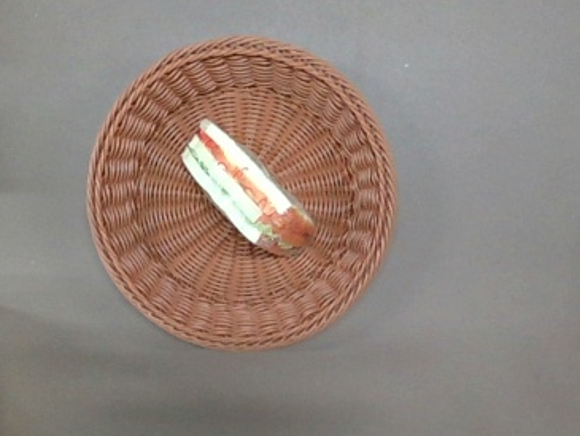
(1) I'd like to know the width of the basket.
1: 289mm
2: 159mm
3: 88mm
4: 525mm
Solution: 1
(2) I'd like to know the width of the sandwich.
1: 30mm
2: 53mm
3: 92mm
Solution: 2
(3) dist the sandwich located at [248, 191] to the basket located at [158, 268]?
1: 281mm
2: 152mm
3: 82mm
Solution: 2
